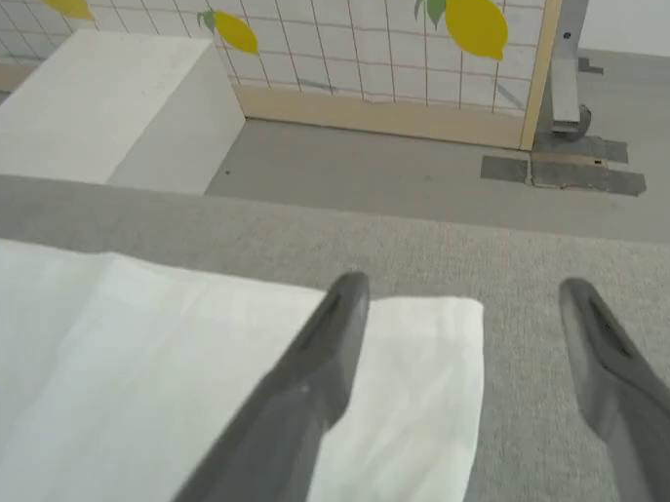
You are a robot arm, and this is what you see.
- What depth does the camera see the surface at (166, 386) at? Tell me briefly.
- Roughly 189 millimetres.
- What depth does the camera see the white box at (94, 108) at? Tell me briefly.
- Roughly 692 millimetres.
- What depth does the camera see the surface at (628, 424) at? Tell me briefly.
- Roughly 63 millimetres.
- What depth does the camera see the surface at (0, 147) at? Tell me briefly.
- Roughly 677 millimetres.
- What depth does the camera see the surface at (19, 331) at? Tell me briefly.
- Roughly 215 millimetres.
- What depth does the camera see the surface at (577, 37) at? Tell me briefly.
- Roughly 705 millimetres.
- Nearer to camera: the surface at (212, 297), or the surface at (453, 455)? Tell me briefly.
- Should be the surface at (453, 455).
